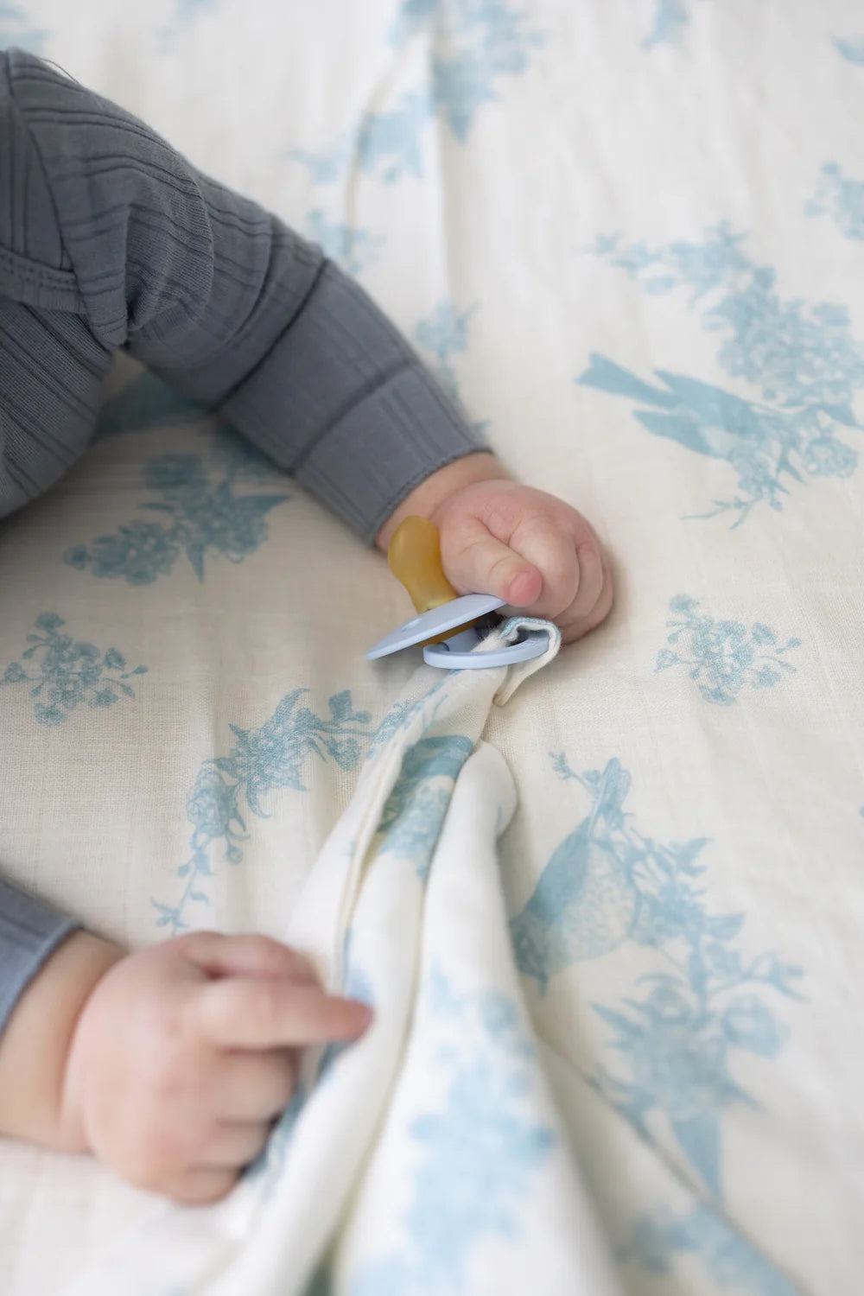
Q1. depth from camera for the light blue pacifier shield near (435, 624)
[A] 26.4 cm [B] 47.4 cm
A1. B

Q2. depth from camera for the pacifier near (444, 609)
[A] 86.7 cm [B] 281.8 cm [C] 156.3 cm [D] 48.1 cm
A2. D

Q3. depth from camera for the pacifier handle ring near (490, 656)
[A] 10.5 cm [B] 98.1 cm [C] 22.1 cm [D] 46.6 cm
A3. D

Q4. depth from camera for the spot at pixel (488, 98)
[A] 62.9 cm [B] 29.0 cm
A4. A

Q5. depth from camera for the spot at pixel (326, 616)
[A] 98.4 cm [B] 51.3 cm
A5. B

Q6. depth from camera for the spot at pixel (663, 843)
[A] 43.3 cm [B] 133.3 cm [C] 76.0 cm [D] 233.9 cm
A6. A

